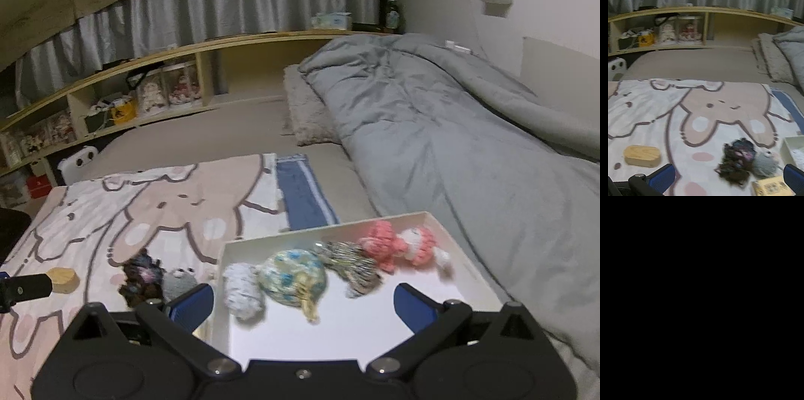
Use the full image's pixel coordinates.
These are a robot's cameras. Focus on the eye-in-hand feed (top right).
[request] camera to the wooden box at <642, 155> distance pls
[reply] Depth: 32.4 cm.
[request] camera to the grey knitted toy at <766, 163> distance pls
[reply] Depth: 29.9 cm.
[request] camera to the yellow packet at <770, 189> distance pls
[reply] Depth: 25.8 cm.
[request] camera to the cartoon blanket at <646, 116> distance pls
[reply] Depth: 47.6 cm.
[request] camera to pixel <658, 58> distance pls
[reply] Depth: 95.8 cm.
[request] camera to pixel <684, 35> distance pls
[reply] Depth: 116.9 cm.
